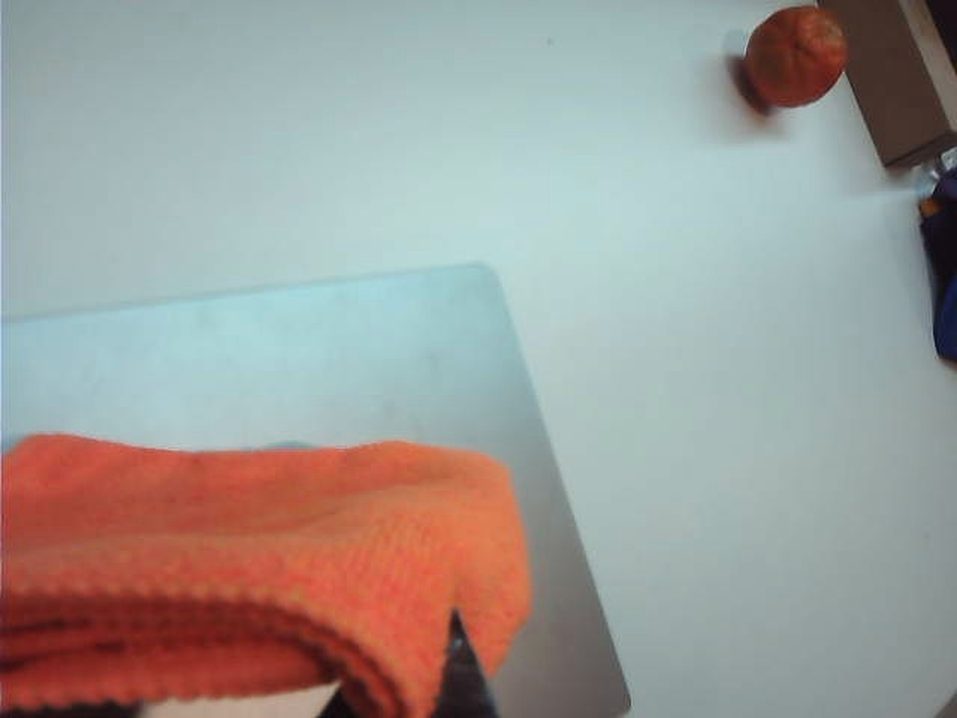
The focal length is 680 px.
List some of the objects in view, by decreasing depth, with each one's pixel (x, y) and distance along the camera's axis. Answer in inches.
1. brown cardboard box: [902, 69]; 26.3 in
2. orange fruit: [796, 56]; 21.4 in

